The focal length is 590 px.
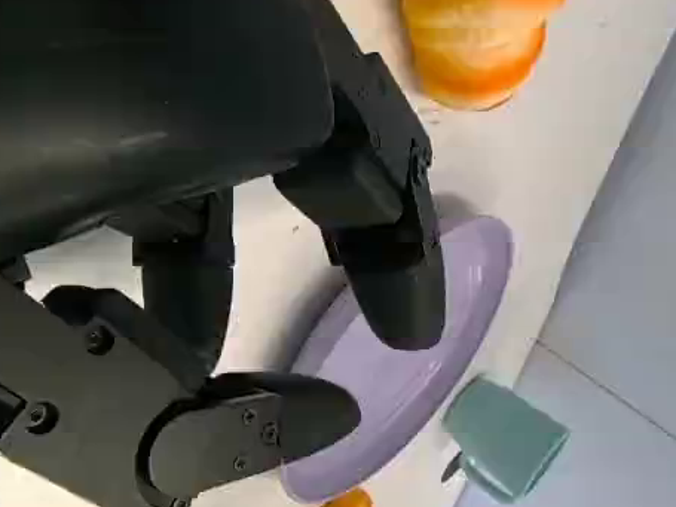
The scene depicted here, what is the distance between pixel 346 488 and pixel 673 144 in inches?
15.84

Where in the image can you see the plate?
[453, 307]

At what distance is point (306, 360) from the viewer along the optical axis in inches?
10.60

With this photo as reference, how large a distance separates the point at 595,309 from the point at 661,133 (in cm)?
18.4

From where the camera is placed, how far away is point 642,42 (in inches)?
17.46

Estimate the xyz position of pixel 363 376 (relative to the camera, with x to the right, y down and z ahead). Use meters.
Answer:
(0.016, 0.078, 0.366)

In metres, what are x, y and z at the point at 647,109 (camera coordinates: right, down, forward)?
(0.273, -0.128, 0.521)

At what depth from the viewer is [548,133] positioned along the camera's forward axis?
406 millimetres

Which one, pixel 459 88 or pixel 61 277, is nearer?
pixel 61 277

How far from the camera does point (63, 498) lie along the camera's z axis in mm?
227

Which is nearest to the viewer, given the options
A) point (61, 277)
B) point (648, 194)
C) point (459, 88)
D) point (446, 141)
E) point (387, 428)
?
point (61, 277)

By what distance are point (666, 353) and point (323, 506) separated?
358 mm

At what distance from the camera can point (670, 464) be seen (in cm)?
56.1

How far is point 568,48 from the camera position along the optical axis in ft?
1.190

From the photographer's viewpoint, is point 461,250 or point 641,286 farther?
point 641,286

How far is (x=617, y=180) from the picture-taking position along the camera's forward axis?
1.815ft

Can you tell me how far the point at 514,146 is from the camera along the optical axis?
378 mm

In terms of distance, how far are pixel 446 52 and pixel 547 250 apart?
0.348m
